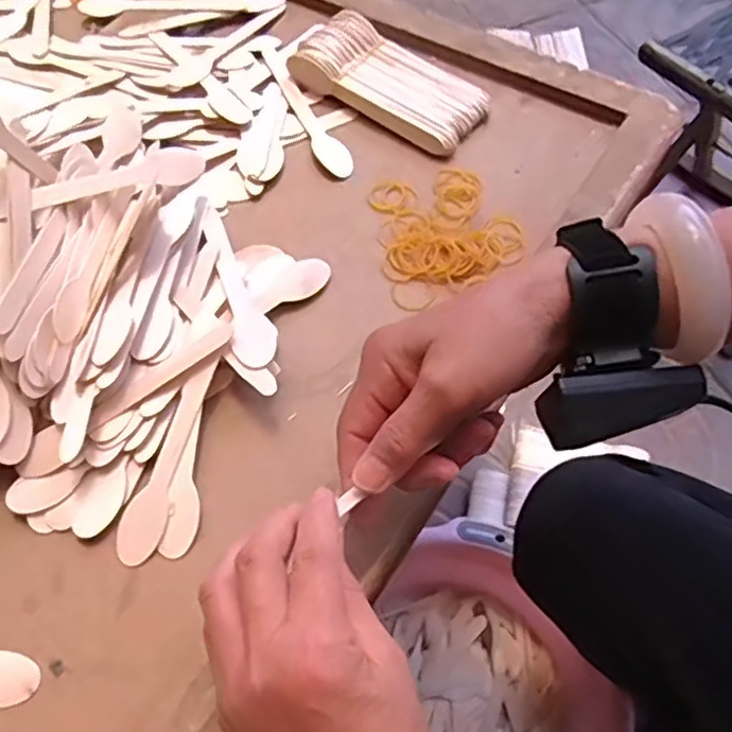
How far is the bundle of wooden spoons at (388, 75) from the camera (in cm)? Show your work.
Opposite edges: (308, 37), (467, 136)
Physical size parallel to the image plane ≈ 15.4 cm
Apparent size = √((467 - 308)² + (136 - 37)²) = 187 px
Focal length ≈ 680 px
Distance from the camera = focal length · physical size / apparent size = 680 · 15.4 / 187 = 56.0 cm
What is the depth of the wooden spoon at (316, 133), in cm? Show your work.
Opposite edges: (261, 50), (351, 175)
Physical size parallel to the image plane ≈ 12.8 cm
Apparent size = √((351 - 261)² + (175 - 50)²) = 154 px
Distance from the camera = focal length · physical size / apparent size = 680 · 12.8 / 154 = 56.5 cm
